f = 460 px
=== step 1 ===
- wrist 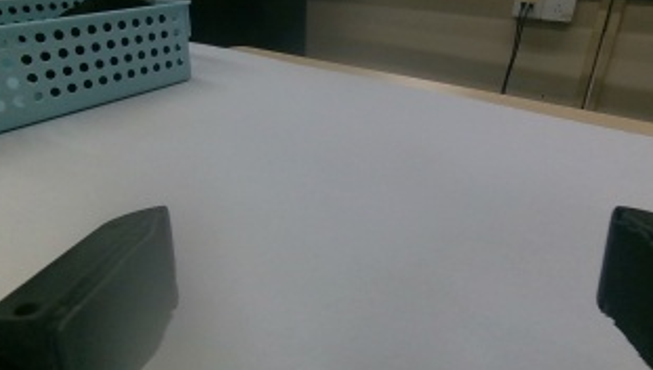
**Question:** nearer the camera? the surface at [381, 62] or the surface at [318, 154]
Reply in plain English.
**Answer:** The surface at [318, 154] is the nearer one.

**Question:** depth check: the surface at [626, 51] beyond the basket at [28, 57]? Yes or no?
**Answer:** yes

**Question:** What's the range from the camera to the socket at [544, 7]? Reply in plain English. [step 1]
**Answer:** The depth is 130.1 cm.

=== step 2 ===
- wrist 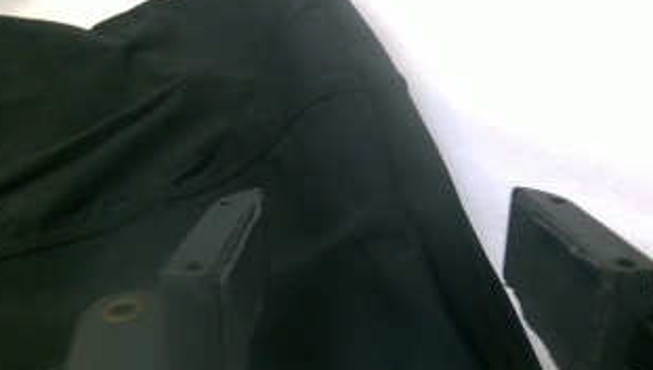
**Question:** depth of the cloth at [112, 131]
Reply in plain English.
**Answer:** It's 19.2 cm away.

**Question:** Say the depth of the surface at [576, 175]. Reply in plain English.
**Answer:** Its depth is about 15.1 cm.

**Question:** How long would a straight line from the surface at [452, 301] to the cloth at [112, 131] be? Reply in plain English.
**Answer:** Roughly 15.1 cm.

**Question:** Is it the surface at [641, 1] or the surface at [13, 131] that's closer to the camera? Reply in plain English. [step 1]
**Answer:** The surface at [13, 131] is closer.

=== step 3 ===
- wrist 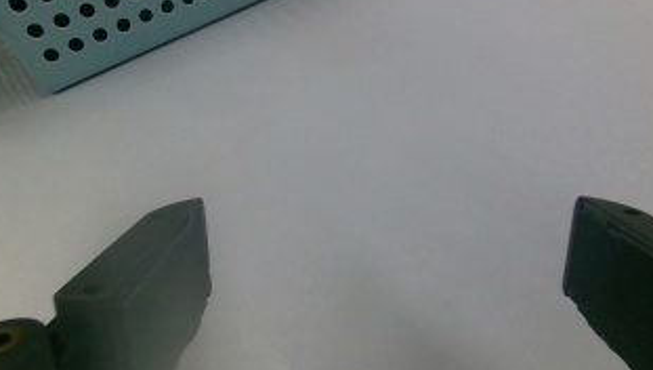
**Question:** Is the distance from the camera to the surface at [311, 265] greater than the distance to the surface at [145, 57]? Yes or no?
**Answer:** no

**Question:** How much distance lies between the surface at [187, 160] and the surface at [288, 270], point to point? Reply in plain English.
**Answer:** I get 8.9 cm.

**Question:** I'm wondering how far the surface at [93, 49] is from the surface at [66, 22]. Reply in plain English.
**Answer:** Looks like 2.0 cm.

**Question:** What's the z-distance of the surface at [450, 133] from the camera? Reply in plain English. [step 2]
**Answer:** It's about 17.3 cm away.

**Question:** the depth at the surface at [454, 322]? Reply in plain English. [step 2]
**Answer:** Roughly 11.6 cm.

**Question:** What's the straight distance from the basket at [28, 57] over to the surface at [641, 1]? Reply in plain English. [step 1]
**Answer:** It's about 141.0 cm.

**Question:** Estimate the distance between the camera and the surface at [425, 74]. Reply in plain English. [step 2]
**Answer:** It's roughly 19.2 cm from the lens.

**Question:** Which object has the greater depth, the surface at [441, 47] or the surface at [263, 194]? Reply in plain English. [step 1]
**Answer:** I think the surface at [441, 47].

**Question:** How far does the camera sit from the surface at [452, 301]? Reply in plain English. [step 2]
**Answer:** It's 11.9 cm away.

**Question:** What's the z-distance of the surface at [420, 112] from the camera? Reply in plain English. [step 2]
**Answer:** Roughly 18.2 cm from the viewpoint.

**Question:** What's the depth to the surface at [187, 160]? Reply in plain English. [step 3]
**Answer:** The camera is 23.3 cm from the surface at [187, 160].

